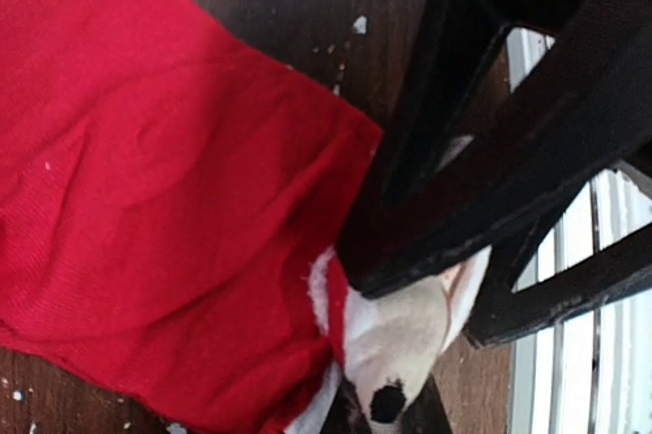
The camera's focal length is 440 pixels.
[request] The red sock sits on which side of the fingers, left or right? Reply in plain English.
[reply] Left, no doubt.
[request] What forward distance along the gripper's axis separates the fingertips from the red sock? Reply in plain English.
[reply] It's 0.008 metres.
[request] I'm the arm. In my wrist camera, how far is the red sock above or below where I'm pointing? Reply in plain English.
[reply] Estimate: 0.051 metres up.
